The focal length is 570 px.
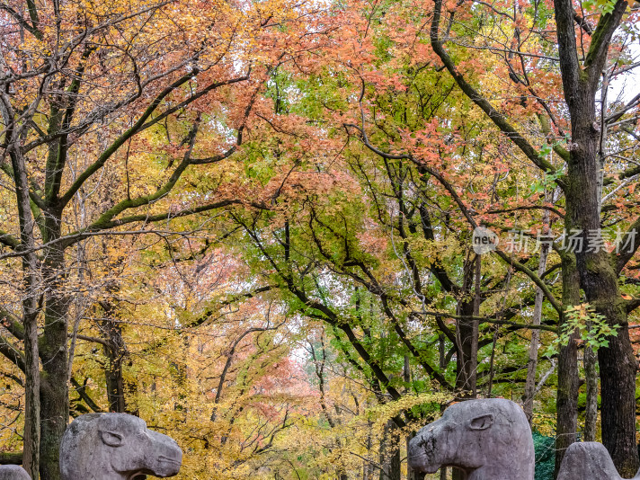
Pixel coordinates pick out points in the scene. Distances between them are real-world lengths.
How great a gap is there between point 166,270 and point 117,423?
24.3 ft

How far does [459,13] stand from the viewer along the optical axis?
967cm

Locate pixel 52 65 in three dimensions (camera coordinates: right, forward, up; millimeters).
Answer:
(-2466, 5266, 1612)

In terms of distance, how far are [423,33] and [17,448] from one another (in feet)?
38.5

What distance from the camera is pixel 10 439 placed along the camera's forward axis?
419 inches

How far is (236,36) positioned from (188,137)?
10.6 feet

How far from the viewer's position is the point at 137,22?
6.90 m

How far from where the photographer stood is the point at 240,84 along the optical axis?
9841 millimetres

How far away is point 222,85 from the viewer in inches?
370

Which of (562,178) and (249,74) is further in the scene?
(249,74)

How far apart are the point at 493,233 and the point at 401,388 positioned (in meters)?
10.1

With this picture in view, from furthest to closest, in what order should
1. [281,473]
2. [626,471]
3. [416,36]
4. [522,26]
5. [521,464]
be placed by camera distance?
[281,473] → [416,36] → [522,26] → [626,471] → [521,464]

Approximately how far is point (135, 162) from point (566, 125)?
702 centimetres

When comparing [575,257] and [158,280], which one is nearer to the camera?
[575,257]

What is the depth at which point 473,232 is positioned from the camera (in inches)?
370

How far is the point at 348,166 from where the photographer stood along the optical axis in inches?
482

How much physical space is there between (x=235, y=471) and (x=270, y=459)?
9.17m

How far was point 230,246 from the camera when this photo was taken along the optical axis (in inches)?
479

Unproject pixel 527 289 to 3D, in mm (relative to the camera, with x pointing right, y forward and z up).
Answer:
(4229, 11803, -1019)

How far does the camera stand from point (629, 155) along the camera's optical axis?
887 centimetres

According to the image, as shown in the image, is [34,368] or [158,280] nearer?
[34,368]

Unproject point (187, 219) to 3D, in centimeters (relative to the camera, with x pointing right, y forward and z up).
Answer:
(-269, 1163, 41)

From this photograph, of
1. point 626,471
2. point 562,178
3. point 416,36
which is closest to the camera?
point 626,471
